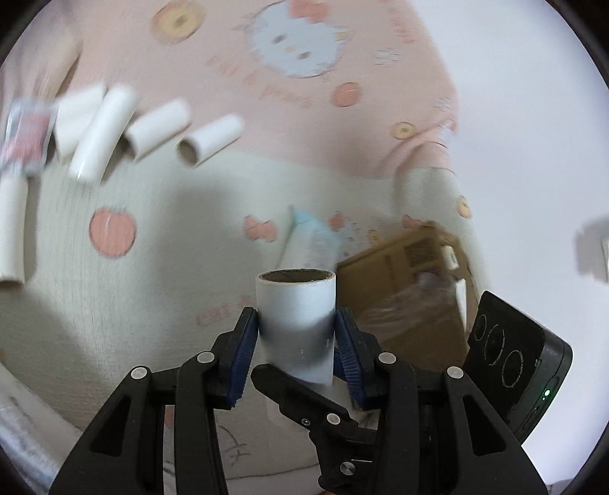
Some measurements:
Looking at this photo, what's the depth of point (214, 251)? 10.2 in
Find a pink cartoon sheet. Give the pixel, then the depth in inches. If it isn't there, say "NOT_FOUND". (304, 122), 15.7 in
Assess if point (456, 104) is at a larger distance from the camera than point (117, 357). Yes
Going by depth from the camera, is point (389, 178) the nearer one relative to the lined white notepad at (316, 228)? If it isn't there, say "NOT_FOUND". NOT_FOUND
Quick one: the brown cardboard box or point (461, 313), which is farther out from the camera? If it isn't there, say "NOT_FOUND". The brown cardboard box
